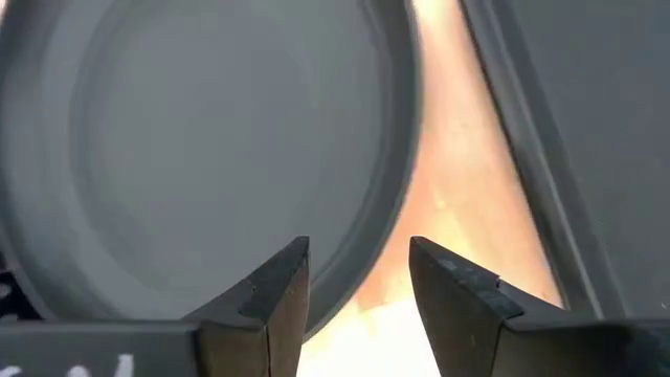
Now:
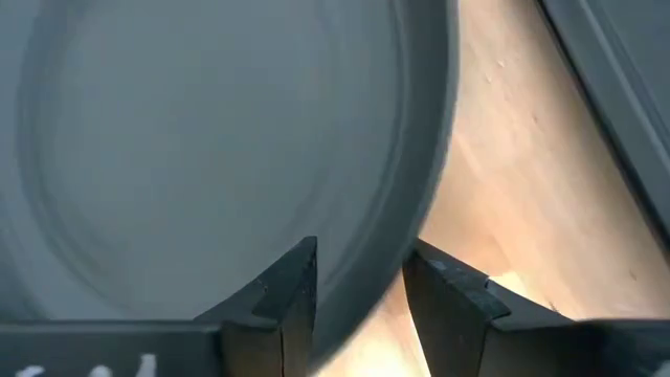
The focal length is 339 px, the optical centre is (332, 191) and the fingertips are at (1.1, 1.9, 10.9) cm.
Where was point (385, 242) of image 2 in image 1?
[363, 247]
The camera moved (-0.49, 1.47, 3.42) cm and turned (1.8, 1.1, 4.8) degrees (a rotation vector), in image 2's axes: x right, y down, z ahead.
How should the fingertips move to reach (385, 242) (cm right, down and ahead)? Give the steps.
In image 1: (363, 247)
Lens distortion: small
Without the rotation = (363, 247) rotated by (-1.8, -1.1, -4.8) degrees = (362, 255)
Parallax in x = 362 - 385 = -23 px
Pixels from centre = 362 - 332 = 30 px
Depth = (focal length × move right - pixels from centre × move ahead) / parallax = (339 × (-0.49) - 30 × 3.42) / (-23) = (-166.11 - 102.6) / (-23) = -268.71 / (-23) = 11.7 cm
Right of the camera = (x - centre x) × depth / focal length = (385 - 332) × 11.7 / 339 = 1.8 cm
Down from the camera = (y - centre y) × depth / focal length = (242 - 191) × 11.7 / 339 = 1.8 cm
Offset = (right, down, depth) - fingertips = (1.8, 1.8, 11.7) - (1.1, 1.9, 10.9) = (0.7, -0.1, 0.8) cm
Between the fingers? maybe
